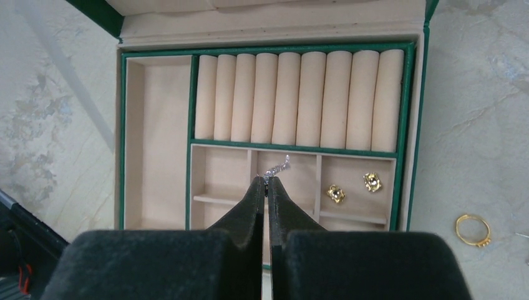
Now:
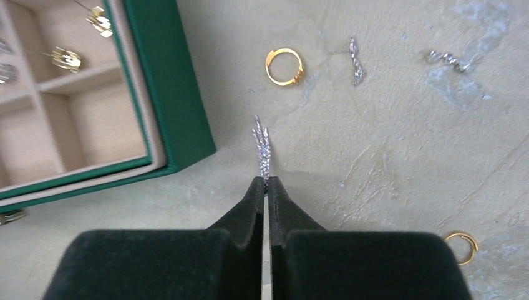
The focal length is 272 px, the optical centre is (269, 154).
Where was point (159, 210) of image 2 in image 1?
hidden
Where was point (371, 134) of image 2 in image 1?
out of view
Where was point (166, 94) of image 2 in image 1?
hidden
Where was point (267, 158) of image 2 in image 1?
hidden
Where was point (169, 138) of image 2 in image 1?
hidden
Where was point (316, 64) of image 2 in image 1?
[499, 236]
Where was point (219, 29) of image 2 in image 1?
[427, 182]
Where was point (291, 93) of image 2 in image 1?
[468, 248]
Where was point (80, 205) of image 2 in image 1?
hidden
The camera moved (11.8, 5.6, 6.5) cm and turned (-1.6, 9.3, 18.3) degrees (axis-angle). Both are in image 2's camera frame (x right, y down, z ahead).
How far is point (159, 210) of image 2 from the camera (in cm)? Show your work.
Match in image 1: hidden, so can't triangulate
Depth: about 18.4 cm
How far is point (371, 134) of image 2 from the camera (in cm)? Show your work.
Match in image 1: out of view, so can't triangulate
Depth: about 16.2 cm
